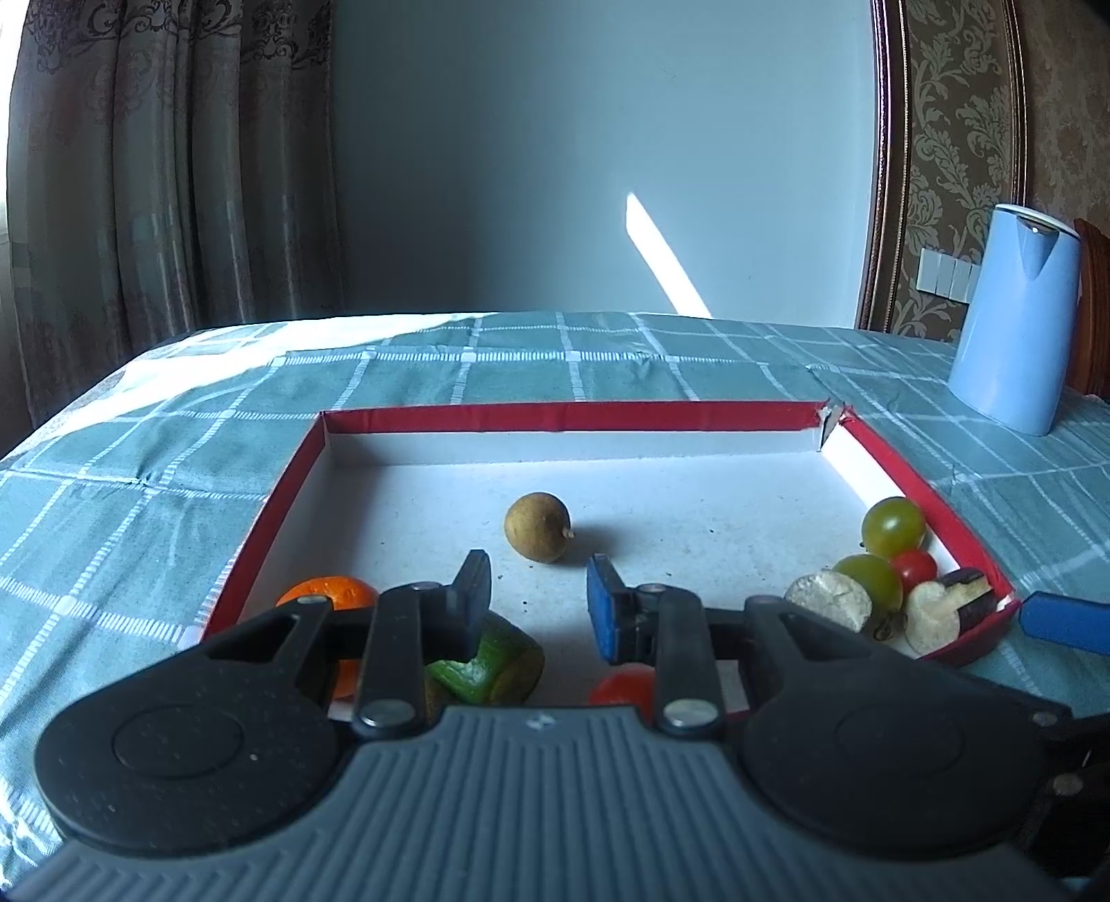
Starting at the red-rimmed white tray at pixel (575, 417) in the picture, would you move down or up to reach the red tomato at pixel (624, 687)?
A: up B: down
B
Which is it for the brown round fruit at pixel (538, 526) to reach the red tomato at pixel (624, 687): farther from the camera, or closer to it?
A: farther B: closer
B
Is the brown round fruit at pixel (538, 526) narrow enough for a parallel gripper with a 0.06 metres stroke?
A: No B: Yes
B
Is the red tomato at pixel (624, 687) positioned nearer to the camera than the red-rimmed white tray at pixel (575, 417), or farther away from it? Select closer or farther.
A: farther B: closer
B
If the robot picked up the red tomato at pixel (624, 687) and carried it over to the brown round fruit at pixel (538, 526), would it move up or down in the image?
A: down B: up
B
